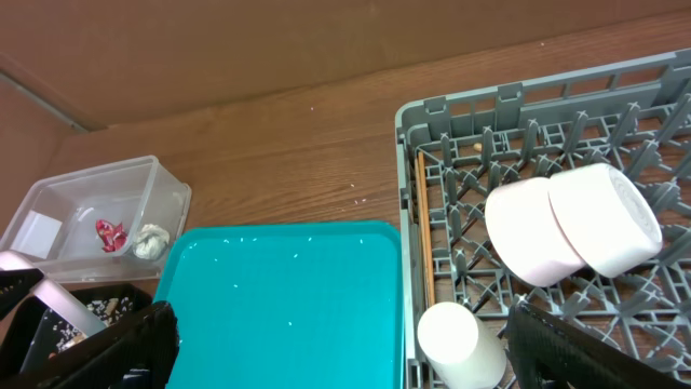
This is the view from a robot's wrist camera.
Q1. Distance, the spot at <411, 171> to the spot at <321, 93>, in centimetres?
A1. 30.8 centimetres

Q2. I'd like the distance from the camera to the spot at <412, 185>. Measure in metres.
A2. 0.494 metres

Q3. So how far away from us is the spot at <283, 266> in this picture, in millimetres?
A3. 539 millimetres

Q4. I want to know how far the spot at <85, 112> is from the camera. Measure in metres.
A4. 0.888 metres

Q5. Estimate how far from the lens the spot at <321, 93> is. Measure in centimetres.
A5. 70.9 centimetres

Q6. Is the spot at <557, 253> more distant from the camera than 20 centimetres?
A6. yes

